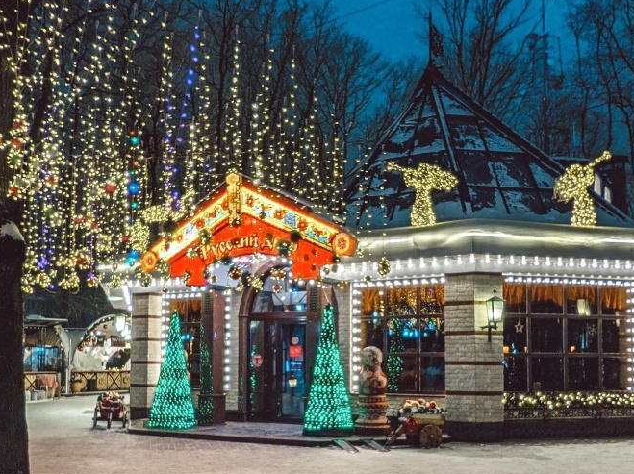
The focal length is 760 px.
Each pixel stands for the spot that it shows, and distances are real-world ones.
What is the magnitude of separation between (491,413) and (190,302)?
767 centimetres

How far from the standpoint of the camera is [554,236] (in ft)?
49.0

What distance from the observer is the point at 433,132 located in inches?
869

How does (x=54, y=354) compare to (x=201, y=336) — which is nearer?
(x=201, y=336)

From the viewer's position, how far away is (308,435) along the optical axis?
46.6 ft

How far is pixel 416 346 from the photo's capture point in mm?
15576

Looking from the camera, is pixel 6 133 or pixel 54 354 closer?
pixel 6 133

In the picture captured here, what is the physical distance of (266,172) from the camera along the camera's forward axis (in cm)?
2636

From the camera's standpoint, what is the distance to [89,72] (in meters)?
16.2

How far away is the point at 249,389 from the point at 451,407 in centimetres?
513

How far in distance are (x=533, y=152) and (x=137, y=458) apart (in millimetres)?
15003

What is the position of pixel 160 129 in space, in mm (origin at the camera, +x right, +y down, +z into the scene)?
(-4487, -3013, 22495)

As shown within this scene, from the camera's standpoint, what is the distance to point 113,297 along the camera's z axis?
72.7ft

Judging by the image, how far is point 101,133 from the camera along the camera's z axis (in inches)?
949

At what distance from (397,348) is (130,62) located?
8.53m

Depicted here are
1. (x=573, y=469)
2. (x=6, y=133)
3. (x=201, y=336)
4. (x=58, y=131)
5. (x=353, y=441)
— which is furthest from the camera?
(x=58, y=131)

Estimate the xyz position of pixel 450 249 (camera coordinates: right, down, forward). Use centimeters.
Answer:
(256, 27, 1461)

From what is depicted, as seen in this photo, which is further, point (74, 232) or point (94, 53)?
point (74, 232)

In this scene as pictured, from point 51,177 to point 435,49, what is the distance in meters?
12.8

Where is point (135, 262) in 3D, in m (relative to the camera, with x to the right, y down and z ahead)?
(-4.15, 0.64, 17.59)

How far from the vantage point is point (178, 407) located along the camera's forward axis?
15.9m

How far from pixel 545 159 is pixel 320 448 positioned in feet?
42.2

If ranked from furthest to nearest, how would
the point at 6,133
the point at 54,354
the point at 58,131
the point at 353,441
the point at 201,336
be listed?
the point at 54,354, the point at 58,131, the point at 201,336, the point at 353,441, the point at 6,133
